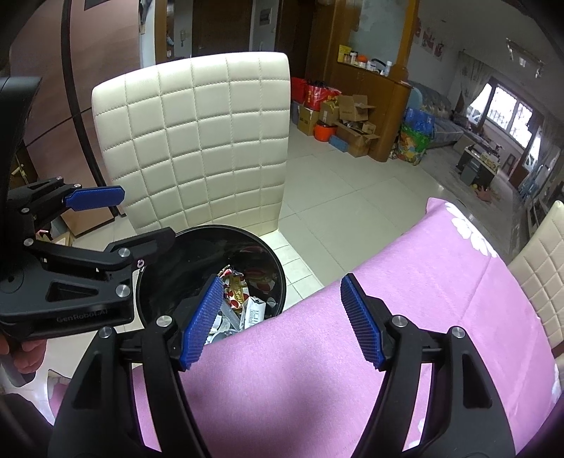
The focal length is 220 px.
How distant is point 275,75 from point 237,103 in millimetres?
92

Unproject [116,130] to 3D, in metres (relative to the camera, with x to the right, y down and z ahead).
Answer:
(-0.279, -0.162, 0.261)

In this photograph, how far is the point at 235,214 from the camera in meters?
0.54

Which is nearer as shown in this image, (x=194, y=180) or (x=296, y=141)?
(x=194, y=180)

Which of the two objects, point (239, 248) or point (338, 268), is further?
point (338, 268)

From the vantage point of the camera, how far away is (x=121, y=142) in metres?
0.28

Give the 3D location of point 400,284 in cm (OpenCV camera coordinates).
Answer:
(15.0, 7.4, 23.7)

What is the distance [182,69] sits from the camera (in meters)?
0.28

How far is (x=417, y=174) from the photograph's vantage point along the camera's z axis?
1.95 metres

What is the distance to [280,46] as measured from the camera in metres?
2.44

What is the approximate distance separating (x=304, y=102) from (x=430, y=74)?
3.09 meters

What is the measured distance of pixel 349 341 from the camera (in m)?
0.19

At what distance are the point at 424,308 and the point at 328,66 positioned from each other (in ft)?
8.21

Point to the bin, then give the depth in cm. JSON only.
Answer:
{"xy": [246, 234], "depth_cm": 34.0}

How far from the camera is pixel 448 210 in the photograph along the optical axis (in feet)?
1.17

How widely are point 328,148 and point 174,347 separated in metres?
2.18

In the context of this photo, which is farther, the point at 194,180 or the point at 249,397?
the point at 194,180

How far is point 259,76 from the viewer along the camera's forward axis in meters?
0.34
